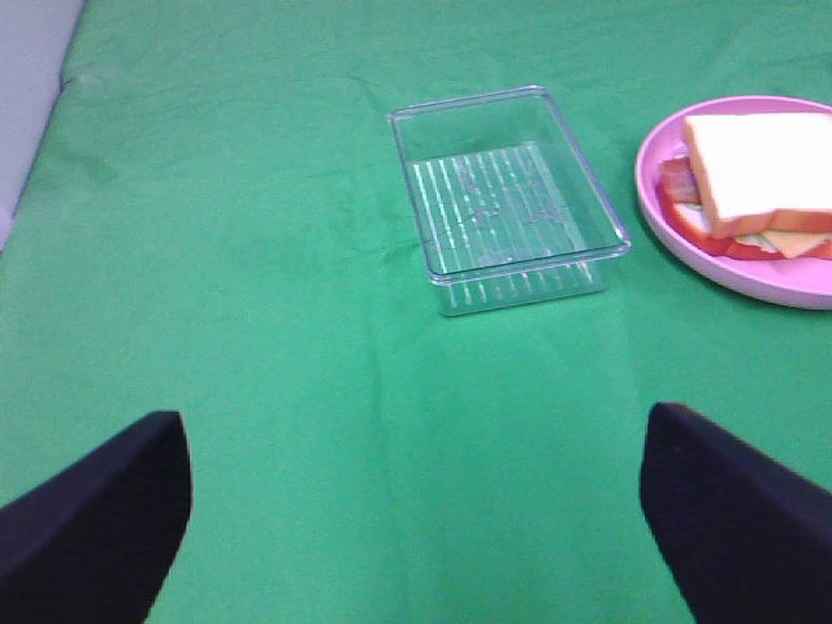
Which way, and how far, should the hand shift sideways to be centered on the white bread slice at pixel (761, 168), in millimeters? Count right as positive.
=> 246
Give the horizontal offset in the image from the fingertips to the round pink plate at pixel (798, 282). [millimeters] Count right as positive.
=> 266
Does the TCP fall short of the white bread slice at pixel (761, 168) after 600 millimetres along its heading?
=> no
